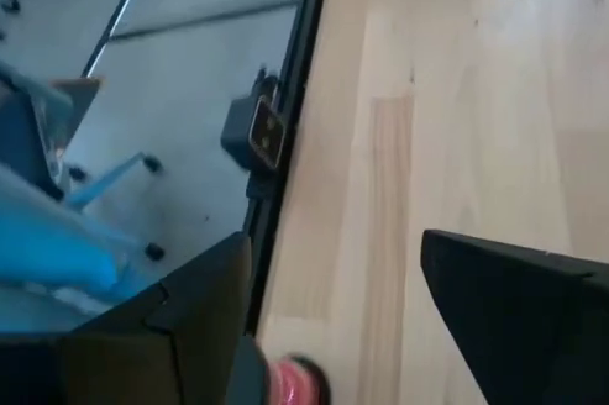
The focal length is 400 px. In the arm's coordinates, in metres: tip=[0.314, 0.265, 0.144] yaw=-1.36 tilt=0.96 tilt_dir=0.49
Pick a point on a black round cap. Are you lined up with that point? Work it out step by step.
Black round cap: pixel (295, 382)
Where the gripper would land, going straight down: (417, 341)
Offset right in the image ≈ -0.064 m
Offset up in the image ≈ -0.023 m
Image right, in the arm's axes = (cos(yaw), sin(yaw)) = (cos(-1.36), sin(-1.36)) = (0.209, -0.978)
Image up, in the arm's axes = (-sin(yaw), cos(yaw)) = (0.978, 0.209)
Move = offset right * image right + offset up * image up = -0.064 * (0.209, -0.978) + (-0.023) * (0.978, 0.209) = (-0.036, 0.058) m
New position = tip + move = (0.314, 0.265) + (-0.036, 0.058) = (0.278, 0.323) m
Length of the move = sqrt((-0.036)^2 + 0.058^2) = 0.068 m
Lined up (within 0.02 m)? 0.068 >= 0.02, so no
